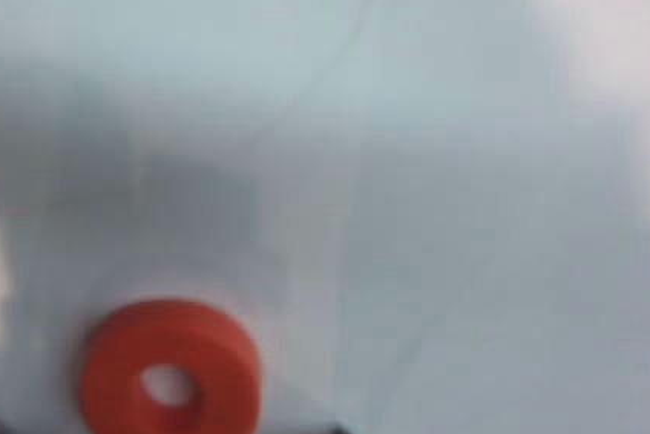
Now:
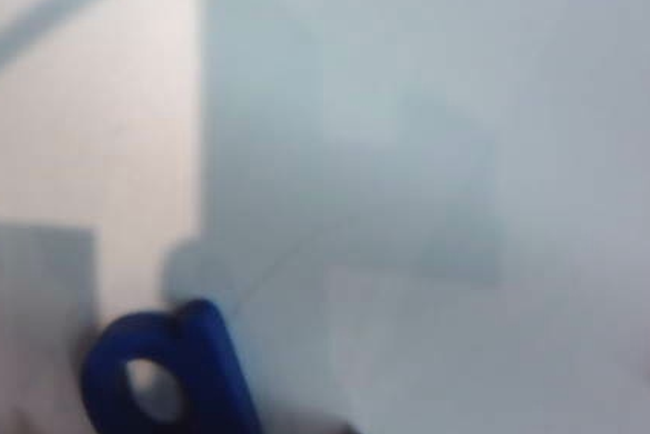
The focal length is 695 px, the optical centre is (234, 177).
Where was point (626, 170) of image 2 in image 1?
out of view
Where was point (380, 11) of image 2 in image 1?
out of view
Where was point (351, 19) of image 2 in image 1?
out of view
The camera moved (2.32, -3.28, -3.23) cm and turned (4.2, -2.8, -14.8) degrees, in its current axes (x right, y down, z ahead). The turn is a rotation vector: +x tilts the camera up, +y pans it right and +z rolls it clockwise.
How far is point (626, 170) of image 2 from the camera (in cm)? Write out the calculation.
Match in image 1: out of view, so can't triangulate
Depth by eye ≈ 8.6 cm
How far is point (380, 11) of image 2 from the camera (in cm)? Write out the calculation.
Match in image 1: out of view, so can't triangulate
Depth by eye ≈ 8.3 cm
